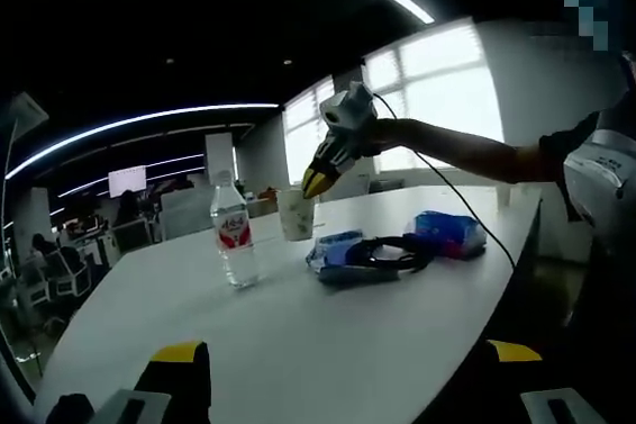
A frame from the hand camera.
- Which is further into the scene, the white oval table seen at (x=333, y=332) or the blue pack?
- the blue pack
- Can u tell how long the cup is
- about 3.7 inches
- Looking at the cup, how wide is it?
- about 2.4 inches
